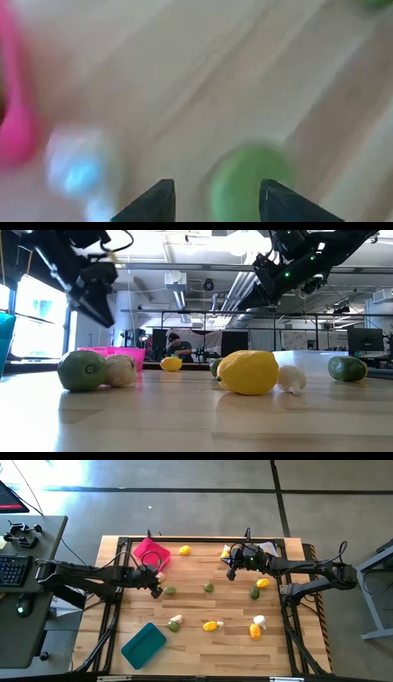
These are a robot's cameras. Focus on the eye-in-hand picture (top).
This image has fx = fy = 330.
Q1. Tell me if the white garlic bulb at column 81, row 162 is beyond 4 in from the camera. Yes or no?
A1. Yes.

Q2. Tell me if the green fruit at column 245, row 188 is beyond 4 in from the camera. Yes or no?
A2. Yes.

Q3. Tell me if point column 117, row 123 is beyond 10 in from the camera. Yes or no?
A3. No.

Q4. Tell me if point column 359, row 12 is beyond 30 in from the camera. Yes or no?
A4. No.

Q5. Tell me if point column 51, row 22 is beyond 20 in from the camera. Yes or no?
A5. No.

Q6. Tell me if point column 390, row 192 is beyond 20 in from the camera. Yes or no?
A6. No.

